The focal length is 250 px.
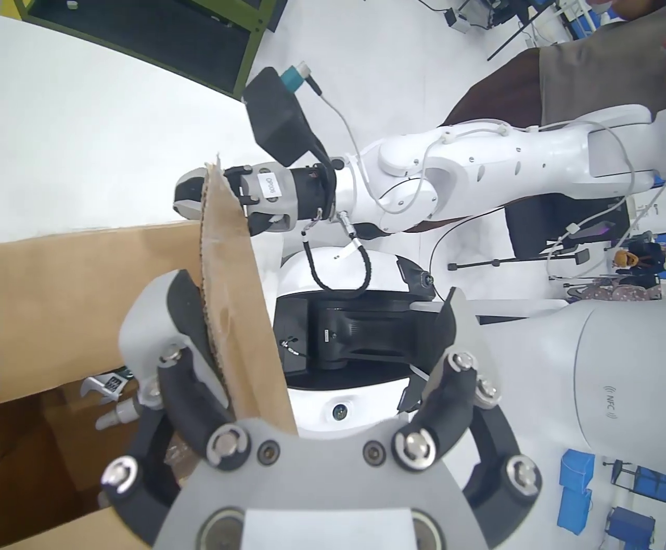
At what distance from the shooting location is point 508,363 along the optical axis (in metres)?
0.384

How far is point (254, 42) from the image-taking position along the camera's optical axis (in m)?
0.651

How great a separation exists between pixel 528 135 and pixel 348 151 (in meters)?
1.103

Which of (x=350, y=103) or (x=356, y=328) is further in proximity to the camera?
(x=350, y=103)

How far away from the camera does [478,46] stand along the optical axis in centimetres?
208.3

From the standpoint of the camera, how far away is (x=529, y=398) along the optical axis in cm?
34.9

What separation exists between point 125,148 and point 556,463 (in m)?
4.105

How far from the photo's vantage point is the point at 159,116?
330 millimetres

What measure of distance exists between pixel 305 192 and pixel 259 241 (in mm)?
124

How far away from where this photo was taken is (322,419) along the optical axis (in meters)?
0.716

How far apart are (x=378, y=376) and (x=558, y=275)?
9.343 feet

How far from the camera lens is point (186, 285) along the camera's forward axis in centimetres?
10.4

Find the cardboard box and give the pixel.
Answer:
(77,292)

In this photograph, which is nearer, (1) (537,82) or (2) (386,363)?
(1) (537,82)

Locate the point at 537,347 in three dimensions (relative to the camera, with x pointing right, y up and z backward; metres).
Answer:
(0.310, -0.100, -0.345)

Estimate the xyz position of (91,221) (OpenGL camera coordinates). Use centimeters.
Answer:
(-28.0, 6.9, -28.4)

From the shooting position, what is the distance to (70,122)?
27.7 cm

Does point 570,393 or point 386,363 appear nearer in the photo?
point 570,393
